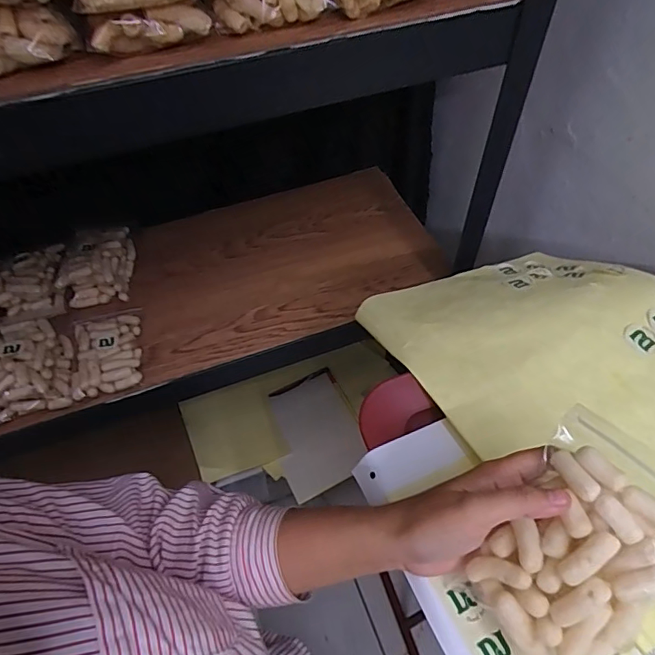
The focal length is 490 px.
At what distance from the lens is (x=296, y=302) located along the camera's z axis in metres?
0.68

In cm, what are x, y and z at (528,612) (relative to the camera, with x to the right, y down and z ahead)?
(10.8, 15.3, 26.2)

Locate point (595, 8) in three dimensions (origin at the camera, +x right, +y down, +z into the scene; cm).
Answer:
(26.6, -31.7, 48.6)

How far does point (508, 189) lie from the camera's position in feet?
2.31

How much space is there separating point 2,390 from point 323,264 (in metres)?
0.44

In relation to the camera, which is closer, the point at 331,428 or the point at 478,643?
the point at 478,643

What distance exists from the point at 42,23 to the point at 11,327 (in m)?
0.41

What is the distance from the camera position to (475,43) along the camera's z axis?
0.40 m

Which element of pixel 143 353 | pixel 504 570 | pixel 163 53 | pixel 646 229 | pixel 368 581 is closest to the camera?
pixel 504 570

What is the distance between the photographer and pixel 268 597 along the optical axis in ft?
1.10

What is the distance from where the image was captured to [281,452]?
37.17 inches

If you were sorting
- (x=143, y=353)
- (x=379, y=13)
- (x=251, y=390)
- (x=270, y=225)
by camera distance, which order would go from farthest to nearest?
(x=251, y=390) > (x=270, y=225) > (x=143, y=353) > (x=379, y=13)

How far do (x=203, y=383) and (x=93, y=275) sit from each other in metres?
0.20

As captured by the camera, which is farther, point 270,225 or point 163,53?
point 270,225

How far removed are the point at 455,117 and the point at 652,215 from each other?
1.298 ft

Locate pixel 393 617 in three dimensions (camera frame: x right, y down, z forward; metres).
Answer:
(0.117, 0.512, 0.862)

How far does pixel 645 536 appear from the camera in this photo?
0.796 feet

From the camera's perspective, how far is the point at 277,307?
2.230 ft

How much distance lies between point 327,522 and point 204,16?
0.35 meters

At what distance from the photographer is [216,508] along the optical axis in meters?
0.36

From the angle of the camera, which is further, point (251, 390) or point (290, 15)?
point (251, 390)

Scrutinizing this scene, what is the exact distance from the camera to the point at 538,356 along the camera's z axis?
0.40m

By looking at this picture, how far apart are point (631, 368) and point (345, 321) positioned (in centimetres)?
34.7
